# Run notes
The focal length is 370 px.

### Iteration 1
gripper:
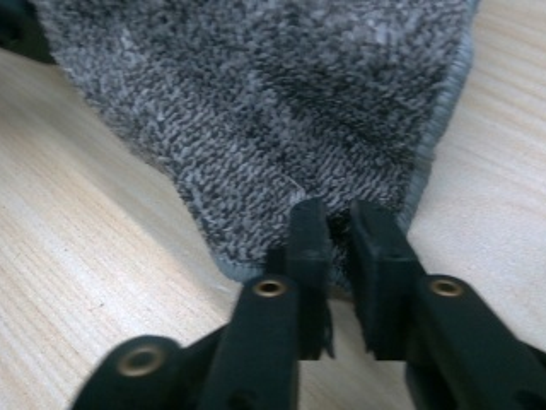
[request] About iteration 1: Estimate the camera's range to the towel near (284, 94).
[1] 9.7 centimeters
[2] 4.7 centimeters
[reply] [1]

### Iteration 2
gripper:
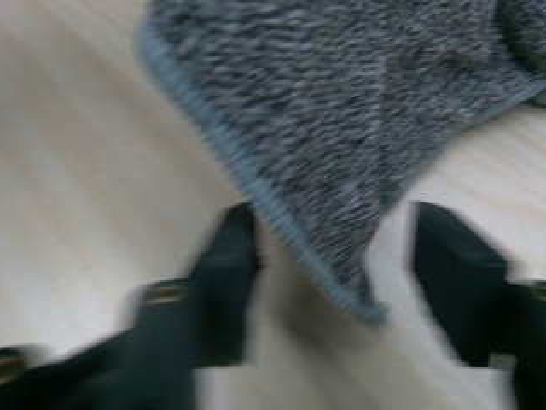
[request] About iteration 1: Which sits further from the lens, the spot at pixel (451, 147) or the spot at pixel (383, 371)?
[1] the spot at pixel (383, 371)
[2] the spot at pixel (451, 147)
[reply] [2]
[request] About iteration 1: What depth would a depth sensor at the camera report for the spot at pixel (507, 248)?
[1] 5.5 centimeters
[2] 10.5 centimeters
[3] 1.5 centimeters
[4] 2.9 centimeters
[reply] [2]
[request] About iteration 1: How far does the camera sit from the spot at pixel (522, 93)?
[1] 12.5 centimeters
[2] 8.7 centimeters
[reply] [1]
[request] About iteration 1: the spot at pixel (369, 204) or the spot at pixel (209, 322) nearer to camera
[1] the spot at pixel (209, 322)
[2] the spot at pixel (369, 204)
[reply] [2]
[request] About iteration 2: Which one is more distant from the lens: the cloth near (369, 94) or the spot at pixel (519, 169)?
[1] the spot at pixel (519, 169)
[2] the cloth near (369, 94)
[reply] [1]
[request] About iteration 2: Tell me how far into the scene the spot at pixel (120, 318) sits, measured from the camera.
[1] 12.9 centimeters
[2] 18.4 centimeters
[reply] [1]
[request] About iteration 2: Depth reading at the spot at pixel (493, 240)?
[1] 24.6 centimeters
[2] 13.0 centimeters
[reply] [2]
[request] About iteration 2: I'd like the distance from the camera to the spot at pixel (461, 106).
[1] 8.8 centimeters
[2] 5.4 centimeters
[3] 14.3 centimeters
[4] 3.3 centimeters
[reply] [3]
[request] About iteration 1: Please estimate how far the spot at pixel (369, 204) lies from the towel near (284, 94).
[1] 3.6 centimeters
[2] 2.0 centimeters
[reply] [1]
